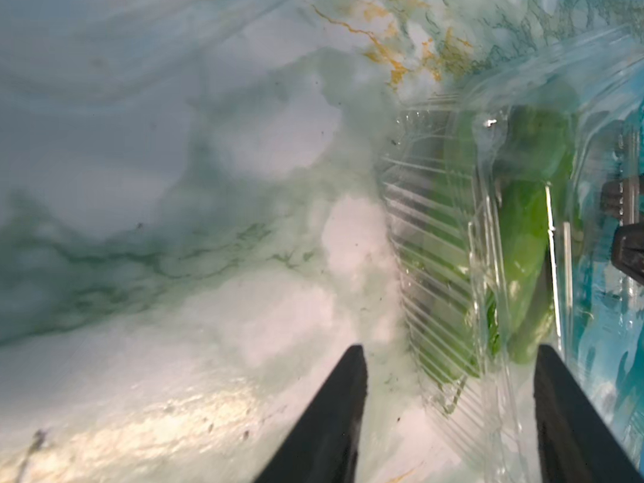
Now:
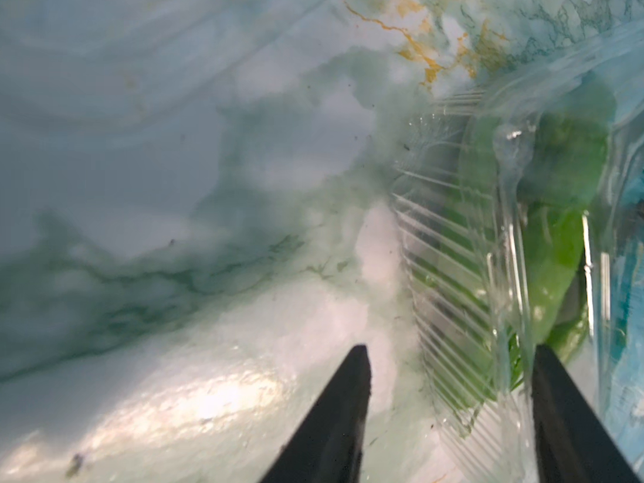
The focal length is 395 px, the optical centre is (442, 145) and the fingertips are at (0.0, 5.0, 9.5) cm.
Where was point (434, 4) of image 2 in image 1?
[399, 10]
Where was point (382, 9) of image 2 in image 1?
[349, 13]
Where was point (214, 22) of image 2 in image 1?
[184, 15]
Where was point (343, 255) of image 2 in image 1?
[309, 245]
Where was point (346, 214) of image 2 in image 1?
[313, 206]
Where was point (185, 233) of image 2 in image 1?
[153, 217]
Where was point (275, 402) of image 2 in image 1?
[240, 388]
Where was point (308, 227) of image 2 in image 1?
[275, 216]
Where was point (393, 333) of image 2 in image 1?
[359, 325]
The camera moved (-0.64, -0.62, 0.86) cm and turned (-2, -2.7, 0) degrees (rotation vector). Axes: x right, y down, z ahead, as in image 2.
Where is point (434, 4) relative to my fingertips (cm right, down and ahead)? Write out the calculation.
In image 1: (399, 10)
Lens distortion: small
With the camera's turn undone = (399, 10) rotated by (2, 2.7, 0) degrees = (417, -5)
Shift in x = 417 - 434 = -17 px
Pixels from centre = 417 - 442 = -25 px
Depth = (focal length × move right - pixels from centre × move ahead) / shift = (395 × (-0.64) - (-25) × 0.86) / (-17) = (-252.8 - (-21.5)) / (-17) = -231.3 / (-17) = 13.6 cm
Right of the camera ≈ -0.3 cm
Down from the camera ≈ -4.5 cm
Offset = (right, down, depth) - fingertips = (-0.3, -4.5, 13.6) - (0.0, 5.0, 9.5) = (-0.3, -9.5, 4.1) cm
Between the fingers? no
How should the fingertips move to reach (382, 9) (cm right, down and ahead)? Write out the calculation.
In image 1: (349, 13)
Lens distortion: small
With the camera's turn undone = (349, 13) rotated by (2, 2.7, 0) degrees = (367, -1)
Shift in x = 367 - 382 = -15 px
Pixels from centre = 367 - 442 = -75 px
Depth = (focal length × move right - pixels from centre × move ahead) / shift = (395 × (-0.64) - (-75) × 0.86) / (-15) = (-252.8 - (-64.5)) / (-15) = -188.3 / (-15) = 12.6 cm
Right of the camera ≈ -1.9 cm
Down from the camera ≈ -4.0 cm
Offset = (right, down, depth) - fingertips = (-1.9, -4.0, 12.6) - (0.0, 5.0, 9.5) = (-1.9, -9.0, 3.1) cm
Between the fingers? no
